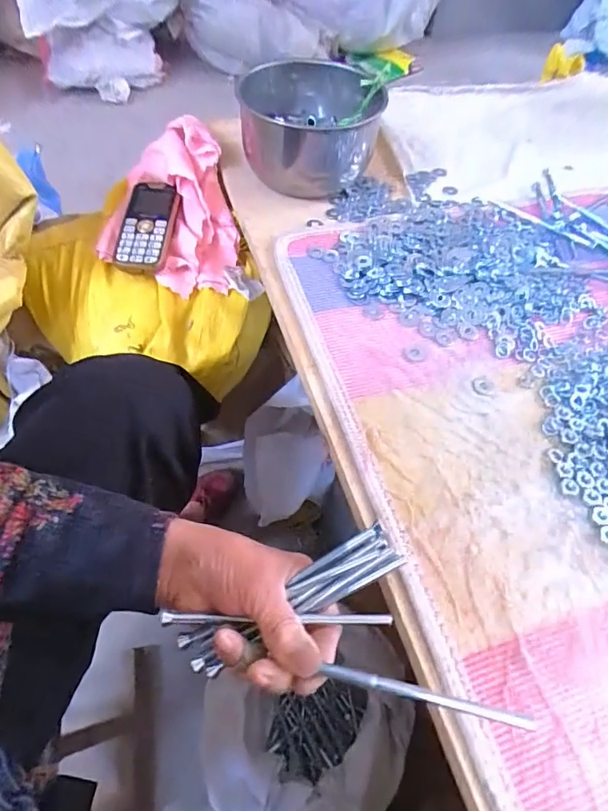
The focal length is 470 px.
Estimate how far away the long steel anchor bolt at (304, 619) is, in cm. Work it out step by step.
Opposite edges: (161, 619), (392, 619)
Physical size across the line of sight ~ 14.7 cm
Size in the image = 392 - 161 = 231 px
Depth = focal length * physical size / size in the image = 470 * 14.7 / 231 = 29.9 cm
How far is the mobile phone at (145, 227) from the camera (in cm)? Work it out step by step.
Opposite edges: (159, 183), (134, 271)
Physical size across the line of sight ~ 10.6 cm
Size in the image = sqrt((159 - 134)**2 + (271 - 183)**2) = 91 px
Depth = focal length * physical size / size in the image = 470 * 10.6 / 91 = 54.7 cm
